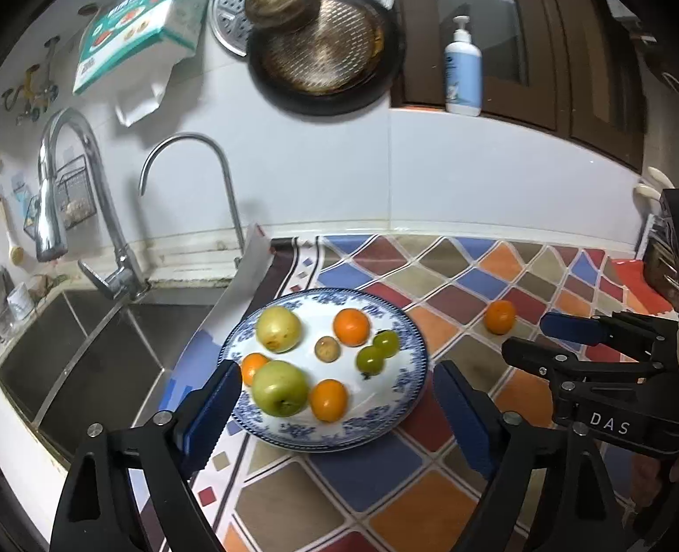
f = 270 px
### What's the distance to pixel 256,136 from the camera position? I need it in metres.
About 0.374 metres from the camera.

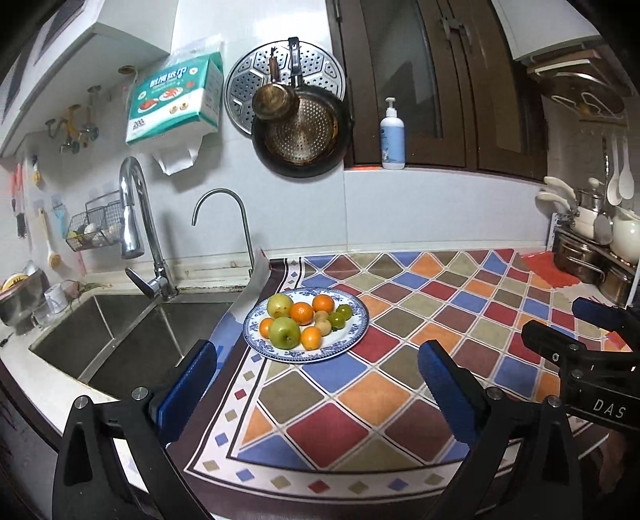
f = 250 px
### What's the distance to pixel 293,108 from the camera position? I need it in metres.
About 0.430 metres from the camera.

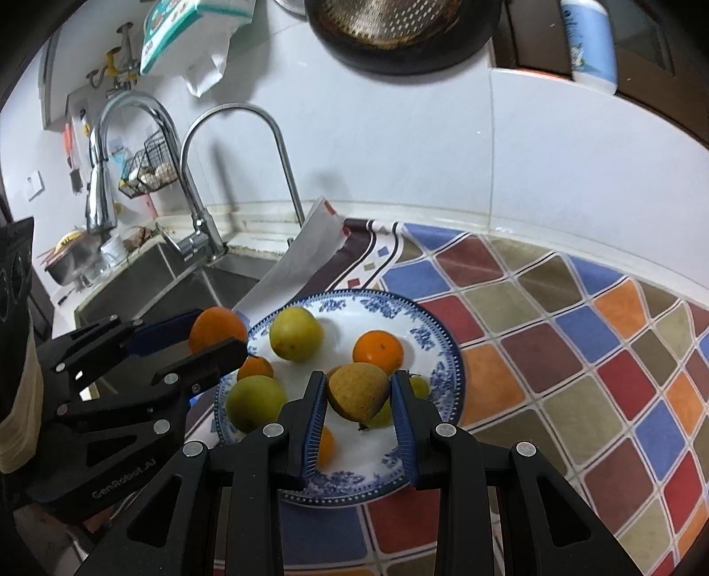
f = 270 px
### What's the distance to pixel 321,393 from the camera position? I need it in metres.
About 0.102 metres from the camera.

